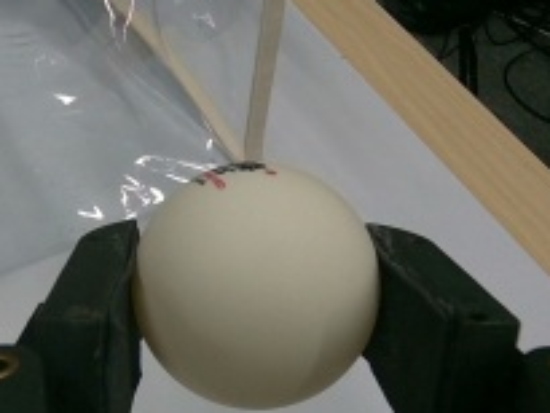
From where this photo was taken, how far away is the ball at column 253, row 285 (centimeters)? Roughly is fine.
Around 8 cm.
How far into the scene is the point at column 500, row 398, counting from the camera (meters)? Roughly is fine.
Close to 0.07 m.
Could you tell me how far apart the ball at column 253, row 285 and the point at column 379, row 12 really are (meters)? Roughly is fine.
That's roughly 0.46 m.
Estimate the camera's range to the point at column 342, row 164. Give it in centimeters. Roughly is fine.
35 cm from the camera.
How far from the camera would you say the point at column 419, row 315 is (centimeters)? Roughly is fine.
8 cm, roughly.
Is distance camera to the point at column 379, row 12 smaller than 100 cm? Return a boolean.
true
